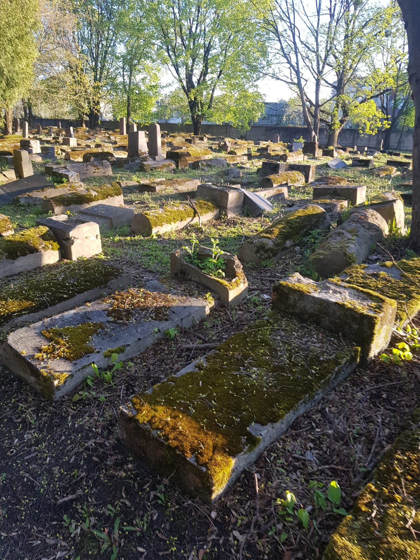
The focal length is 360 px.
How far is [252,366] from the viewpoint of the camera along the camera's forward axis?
2.57 metres

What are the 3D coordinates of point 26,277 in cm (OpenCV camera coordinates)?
(-254, -3, 498)

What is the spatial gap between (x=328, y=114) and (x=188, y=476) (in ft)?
94.9

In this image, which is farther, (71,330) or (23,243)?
(23,243)

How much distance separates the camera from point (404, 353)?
272 centimetres

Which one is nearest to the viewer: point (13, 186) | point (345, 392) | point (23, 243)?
point (345, 392)

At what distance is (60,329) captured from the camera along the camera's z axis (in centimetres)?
325

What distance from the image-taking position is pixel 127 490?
2164 mm

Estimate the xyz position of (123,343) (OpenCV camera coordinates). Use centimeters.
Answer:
(-77, 57, 321)

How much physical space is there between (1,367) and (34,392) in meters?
0.54

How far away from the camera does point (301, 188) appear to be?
11945 millimetres

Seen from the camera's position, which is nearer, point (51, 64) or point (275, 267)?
point (275, 267)

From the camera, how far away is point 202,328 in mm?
3805

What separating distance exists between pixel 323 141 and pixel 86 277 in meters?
39.6

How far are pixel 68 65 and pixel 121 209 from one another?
24834 mm

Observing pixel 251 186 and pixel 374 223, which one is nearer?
pixel 374 223

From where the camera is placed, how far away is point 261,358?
2.64 meters

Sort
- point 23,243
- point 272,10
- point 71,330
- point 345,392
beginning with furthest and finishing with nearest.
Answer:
point 272,10, point 23,243, point 71,330, point 345,392

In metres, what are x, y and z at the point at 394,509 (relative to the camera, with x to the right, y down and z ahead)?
(0.83, 1.03, 1.62)

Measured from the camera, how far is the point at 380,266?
4086 millimetres

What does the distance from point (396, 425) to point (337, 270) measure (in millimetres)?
2751

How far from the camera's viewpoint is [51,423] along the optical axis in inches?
106

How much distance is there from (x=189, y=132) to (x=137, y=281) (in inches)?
1501
